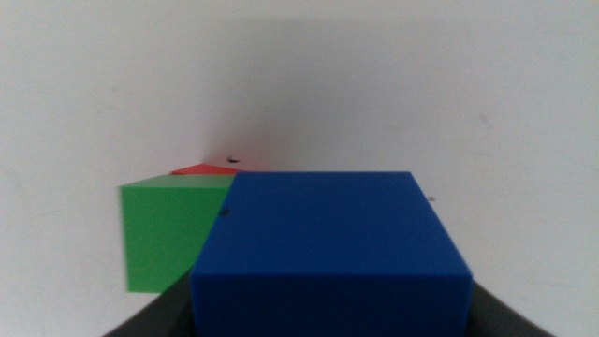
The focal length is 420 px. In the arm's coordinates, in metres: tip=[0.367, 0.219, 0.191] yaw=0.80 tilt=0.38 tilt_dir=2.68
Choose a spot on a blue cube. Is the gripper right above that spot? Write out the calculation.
Blue cube: at (331, 261)
Spot straight below the gripper: (319, 284)
Gap right in the picture ≈ 0.005 m
Gap up in the picture ≈ 0.015 m
Picture right, in the arm's axes = (cos(yaw), sin(yaw)) = (cos(0.80), sin(0.80)) = (0.697, 0.717)
Picture up, in the arm's axes = (-sin(yaw), cos(yaw)) = (-0.717, 0.697)
Move = gap right × picture right + gap up × picture up = 0.005 × (0.697, 0.717) + 0.015 × (-0.717, 0.697) = (-0.007, 0.014) m
New position = tip + move = (0.367, 0.219) + (-0.007, 0.014) = (0.360, 0.233) m
Distance to move = √((-0.007)² + 0.014²) = 0.016 m
Lined up (within 0.02 m)? 0.016 < 0.02, so yes
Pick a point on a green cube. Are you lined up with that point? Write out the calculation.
Green cube: at (171, 202)
Spot straight below the gripper: (319, 284)
Gap right in the picture ≈ -0.066 m
Gap up in the picture ≈ 0.019 m
Picture right, in the arm's axes = (cos(yaw), sin(yaw)) = (cos(0.80), sin(0.80)) = (0.697, 0.717)
Picture up, in the arm's axes = (-sin(yaw), cos(yaw)) = (-0.717, 0.697)
Move = gap right × picture right + gap up × picture up = -0.066 × (0.697, 0.717) + 0.019 × (-0.717, 0.697) = (-0.060, -0.034) m
New position = tip + move = (0.367, 0.219) + (-0.060, -0.034) = (0.307, 0.185) m
Distance to move = √((-0.060)² + (-0.034)²) = 0.069 m
Lined up (within 0.02 m)? 0.069 ≥ 0.02, so no
